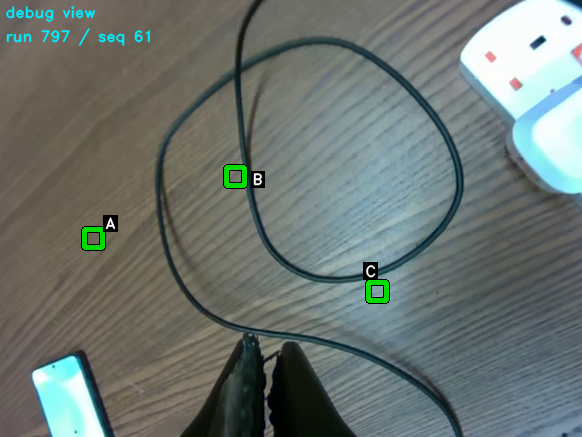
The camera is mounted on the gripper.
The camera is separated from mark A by 37.8 cm.
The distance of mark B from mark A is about 16.5 cm.
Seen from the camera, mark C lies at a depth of 29.2 cm.
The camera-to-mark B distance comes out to 32.6 cm.
